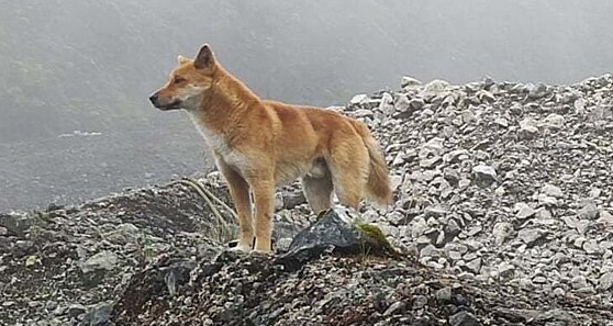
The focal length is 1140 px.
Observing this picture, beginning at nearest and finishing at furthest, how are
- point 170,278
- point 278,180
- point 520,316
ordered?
point 520,316 → point 170,278 → point 278,180

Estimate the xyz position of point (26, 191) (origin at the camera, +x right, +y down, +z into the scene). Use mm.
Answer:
(-3829, 391, 15661)

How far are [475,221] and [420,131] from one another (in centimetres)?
290

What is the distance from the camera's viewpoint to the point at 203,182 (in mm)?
13316

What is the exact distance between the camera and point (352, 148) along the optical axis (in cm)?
937

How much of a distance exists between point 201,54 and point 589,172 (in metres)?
5.14

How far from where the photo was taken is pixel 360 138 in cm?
960

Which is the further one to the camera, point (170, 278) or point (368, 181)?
point (368, 181)

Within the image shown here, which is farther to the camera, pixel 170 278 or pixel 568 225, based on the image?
pixel 568 225

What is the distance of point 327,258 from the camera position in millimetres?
6608

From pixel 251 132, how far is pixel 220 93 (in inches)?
15.2

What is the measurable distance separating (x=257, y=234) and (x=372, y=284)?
107 inches

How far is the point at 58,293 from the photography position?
863 cm

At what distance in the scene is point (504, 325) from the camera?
217 inches

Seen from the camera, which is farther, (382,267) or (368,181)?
(368,181)

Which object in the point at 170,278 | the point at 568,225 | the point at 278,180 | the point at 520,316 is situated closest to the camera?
the point at 520,316

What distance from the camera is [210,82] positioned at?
8.71m

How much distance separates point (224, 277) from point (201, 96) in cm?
237

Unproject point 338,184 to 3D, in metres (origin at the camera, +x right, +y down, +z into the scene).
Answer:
(0.26, 0.18, 9.31)

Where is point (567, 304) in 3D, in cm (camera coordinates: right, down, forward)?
(145, 79, 636)

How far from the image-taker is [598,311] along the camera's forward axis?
6279 millimetres

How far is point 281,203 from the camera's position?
12.5 metres

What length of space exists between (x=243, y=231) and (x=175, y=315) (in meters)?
2.45
